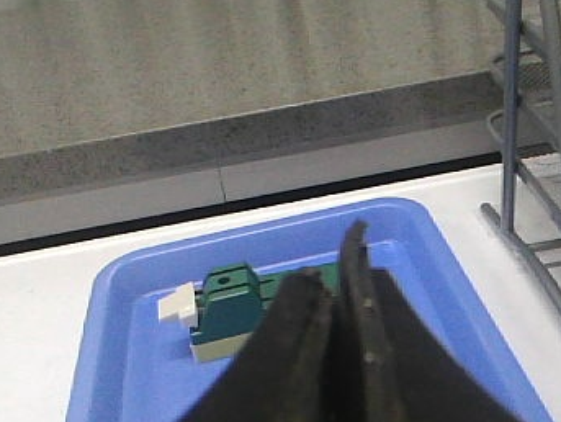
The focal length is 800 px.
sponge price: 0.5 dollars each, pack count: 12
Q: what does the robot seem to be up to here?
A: reaching for something in a tray
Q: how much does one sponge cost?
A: each sponge costs 0.5 dollars.
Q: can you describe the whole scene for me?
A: a dark, blurry gripper reaches over a blue tray that has a dark green and cream object in it. the tray sits on a white surface, with part of a grey wire rack off to the right. behind it there's a speckled grey ledge and a greyish-beige backdrop.
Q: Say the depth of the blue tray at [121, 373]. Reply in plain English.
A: From where the picture was taken, the blue tray at [121, 373] is about 560 millimetres away.
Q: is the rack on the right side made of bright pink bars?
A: no, the bars are grey
